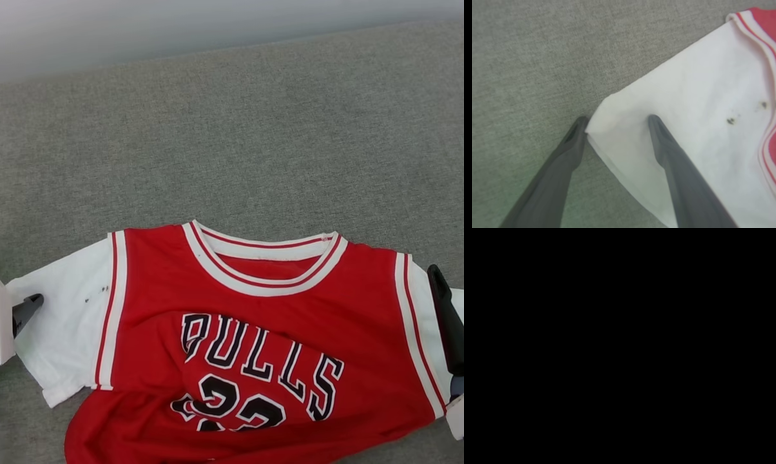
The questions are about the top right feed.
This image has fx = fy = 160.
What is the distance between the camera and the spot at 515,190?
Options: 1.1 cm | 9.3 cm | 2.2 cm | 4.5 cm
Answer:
9.3 cm
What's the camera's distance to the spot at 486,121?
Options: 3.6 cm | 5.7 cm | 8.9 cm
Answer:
8.9 cm
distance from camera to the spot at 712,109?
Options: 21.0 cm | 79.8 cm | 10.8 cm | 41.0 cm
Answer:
10.8 cm
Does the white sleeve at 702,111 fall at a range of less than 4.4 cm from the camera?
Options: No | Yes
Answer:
No
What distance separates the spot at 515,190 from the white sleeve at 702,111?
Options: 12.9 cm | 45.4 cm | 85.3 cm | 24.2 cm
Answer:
12.9 cm
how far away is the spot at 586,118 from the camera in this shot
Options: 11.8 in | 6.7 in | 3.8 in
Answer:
3.8 in
